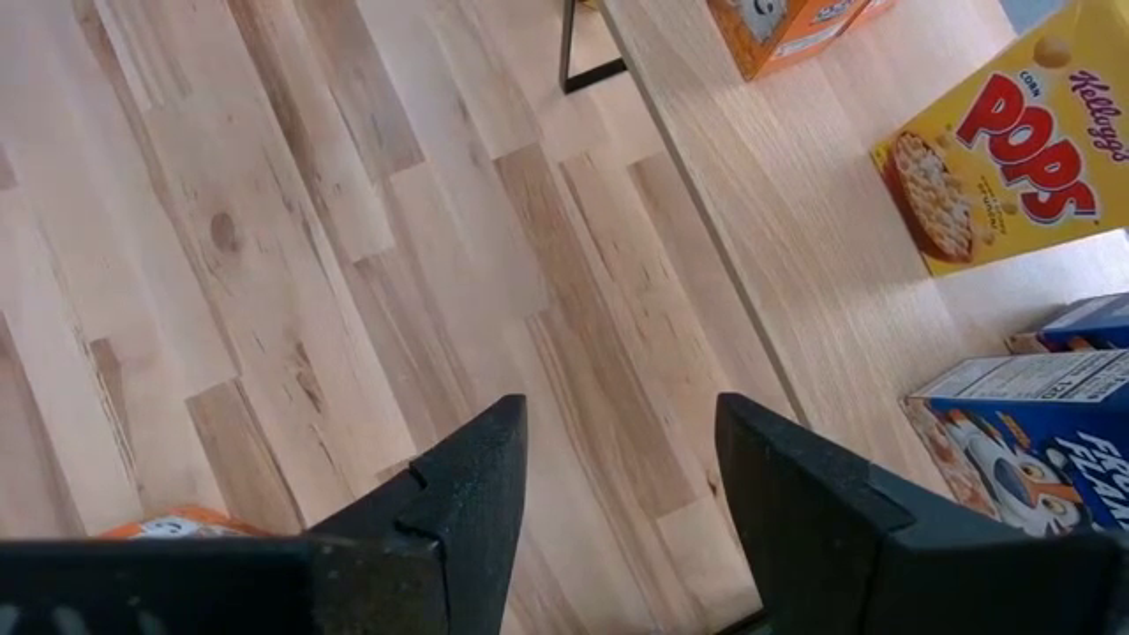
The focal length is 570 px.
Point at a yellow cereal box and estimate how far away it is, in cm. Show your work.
Pixel: (1006, 170)
Edges: (995, 58), (1045, 246)
Size in the image = sqrt((1045 - 995)**2 + (246 - 58)**2) = 195 px
Actual size ~ 7.3 cm
Depth = focal length * actual size / size in the image = 570 * 7.3 / 195 = 21.3 cm
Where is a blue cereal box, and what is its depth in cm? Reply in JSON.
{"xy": [1020, 417], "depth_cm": 20.6}
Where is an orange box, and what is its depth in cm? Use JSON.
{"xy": [778, 32], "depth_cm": 24.8}
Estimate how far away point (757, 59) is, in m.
0.270
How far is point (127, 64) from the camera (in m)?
0.418
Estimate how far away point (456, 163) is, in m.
0.426
